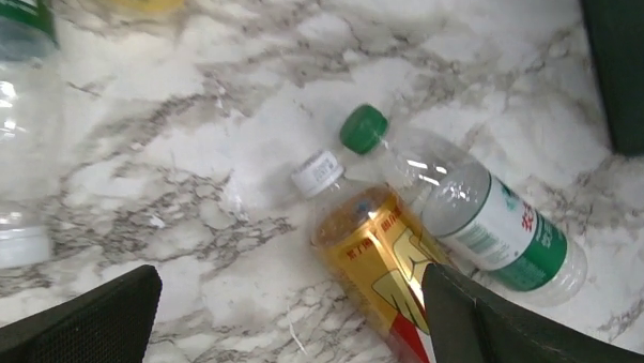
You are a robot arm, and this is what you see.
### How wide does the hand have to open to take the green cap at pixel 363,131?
0.031 meters

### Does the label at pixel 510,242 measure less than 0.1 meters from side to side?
Yes

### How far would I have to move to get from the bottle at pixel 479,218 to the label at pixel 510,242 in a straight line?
0.033 meters

